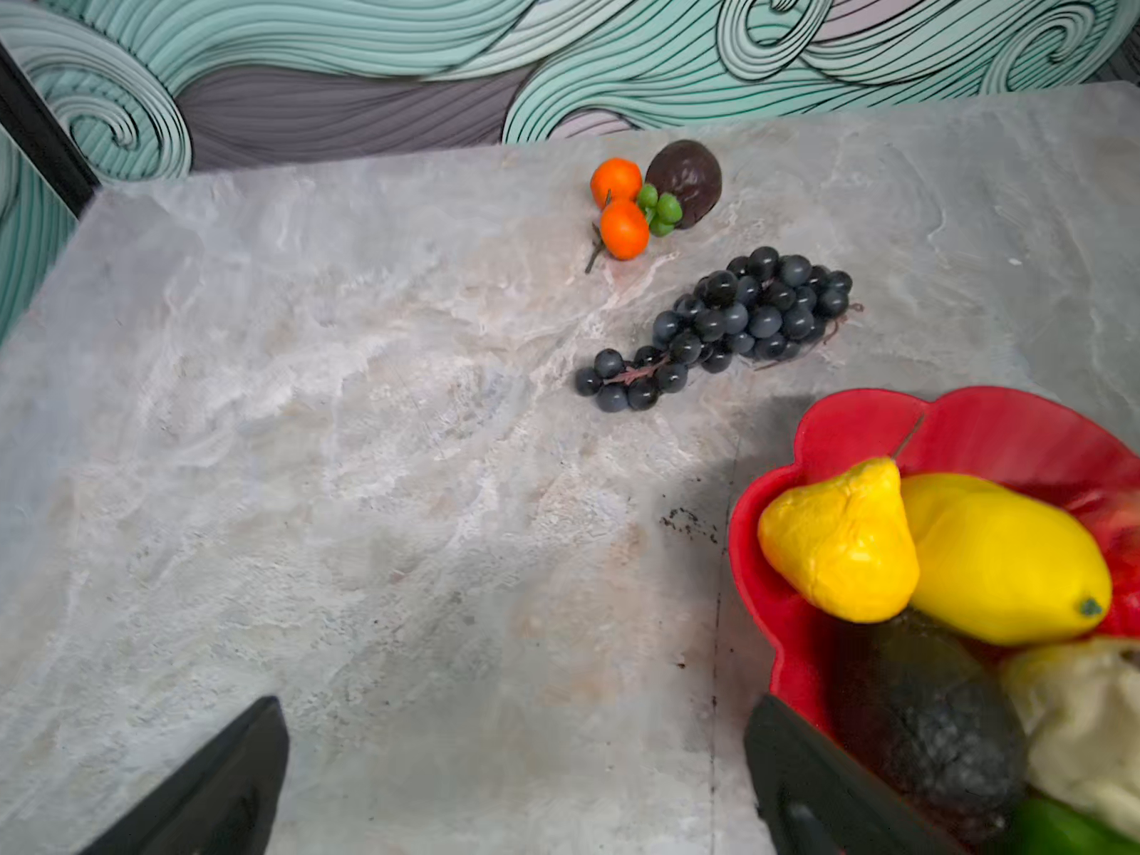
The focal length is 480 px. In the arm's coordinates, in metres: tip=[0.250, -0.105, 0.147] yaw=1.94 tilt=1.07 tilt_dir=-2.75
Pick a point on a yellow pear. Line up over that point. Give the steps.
Yellow pear: at (836, 541)
Where the gripper would land: (521, 760)
Offset right in the picture ≈ 0.124 m
Offset up in the picture ≈ 0.062 m
Picture right, in the arm's axes = (cos(yaw), sin(yaw)) = (cos(1.94), sin(1.94)) = (-0.361, 0.933)
Picture up, in the arm's axes = (-sin(yaw), cos(yaw)) = (-0.933, -0.361)
Move = offset right × picture right + offset up × picture up = 0.124 × (-0.361, 0.933) + 0.062 × (-0.933, -0.361) = (-0.103, 0.093) m
New position = tip + move = (0.250, -0.105) + (-0.103, 0.093) = (0.147, -0.012) m
Length of the move = √((-0.103)² + 0.093²) = 0.139 m
Lined up already (within 0.02 m)? 0.139 ≥ 0.02, so no
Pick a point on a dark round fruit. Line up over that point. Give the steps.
Dark round fruit: at (608, 363)
Where the gripper would land: (521, 760)
Offset right in the picture ≈ 0.057 m
Offset up in the picture ≈ 0.195 m
Picture right, in the arm's axes = (cos(yaw), sin(yaw)) = (cos(1.94), sin(1.94)) = (-0.361, 0.933)
Picture up, in the arm's axes = (-sin(yaw), cos(yaw)) = (-0.933, -0.361)
Move = offset right × picture right + offset up × picture up = 0.057 × (-0.361, 0.933) + 0.195 × (-0.933, -0.361) = (-0.203, -0.017) m
New position = tip + move = (0.250, -0.105) + (-0.203, -0.017) = (0.047, -0.122) m
Length of the move = √((-0.203)² + (-0.017)²) = 0.204 m
Lined up already (within 0.02 m)? 0.204 ≥ 0.02, so no
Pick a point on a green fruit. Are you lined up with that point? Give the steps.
Green fruit: at (670, 209)
Where the gripper would land: (521, 760)
Offset right in the picture ≈ 0.124 m
Offset up in the picture ≈ 0.346 m
Picture right, in the arm's axes = (cos(yaw), sin(yaw)) = (cos(1.94), sin(1.94)) = (-0.361, 0.933)
Picture up, in the arm's axes = (-sin(yaw), cos(yaw)) = (-0.933, -0.361)
Move = offset right × picture right + offset up × picture up = 0.124 × (-0.361, 0.933) + 0.346 × (-0.933, -0.361) = (-0.368, -0.009) m
New position = tip + move = (0.250, -0.105) + (-0.368, -0.009) = (-0.118, -0.114) m
Length of the move = √((-0.368)² + (-0.009)²) = 0.368 m
Lined up (within 0.02 m)? 0.368 ≥ 0.02, so no
